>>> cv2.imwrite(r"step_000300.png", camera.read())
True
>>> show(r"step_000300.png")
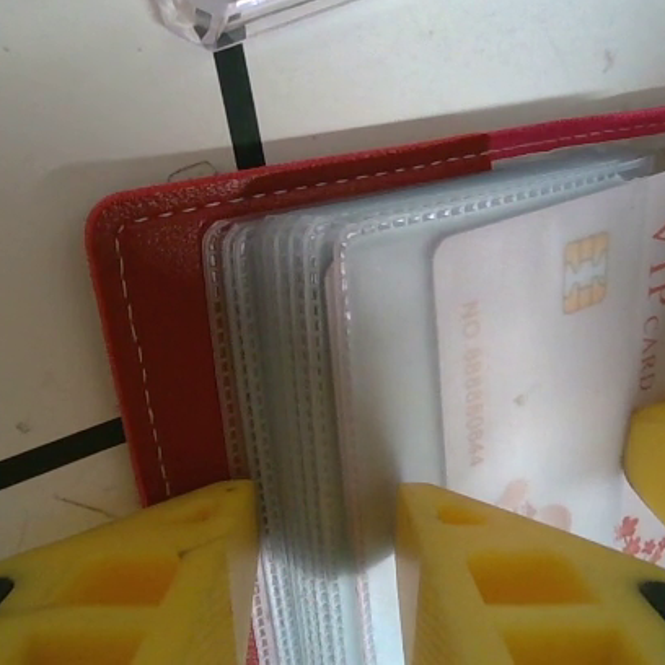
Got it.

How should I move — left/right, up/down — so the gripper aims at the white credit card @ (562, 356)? Right by 36 mm, then up by 18 mm.
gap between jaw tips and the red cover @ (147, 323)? Around 39 mm.
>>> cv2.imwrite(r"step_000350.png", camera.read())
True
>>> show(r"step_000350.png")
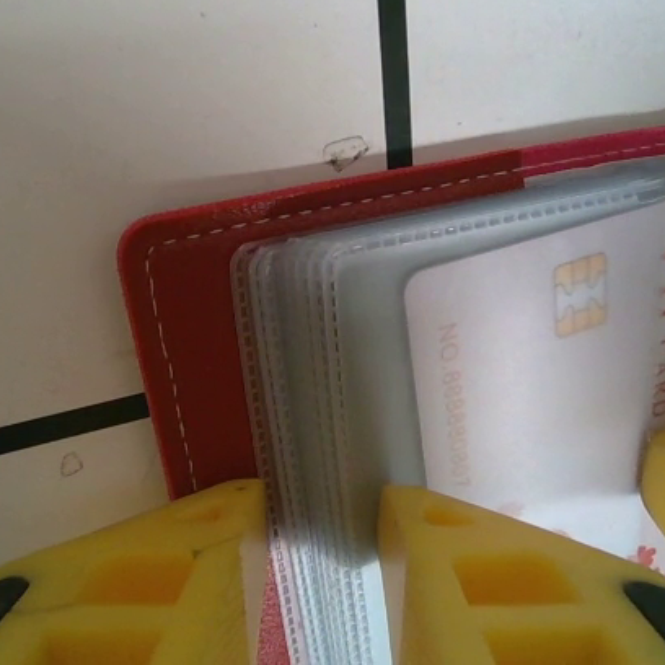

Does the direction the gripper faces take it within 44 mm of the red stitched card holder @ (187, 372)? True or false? True.
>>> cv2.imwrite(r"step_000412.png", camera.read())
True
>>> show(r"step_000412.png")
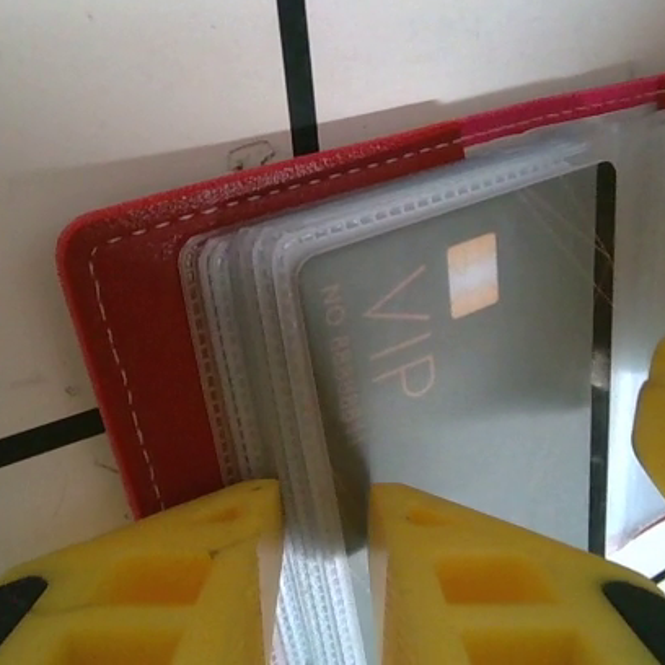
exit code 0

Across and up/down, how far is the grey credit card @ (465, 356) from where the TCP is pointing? Right by 21 mm, then up by 19 mm.
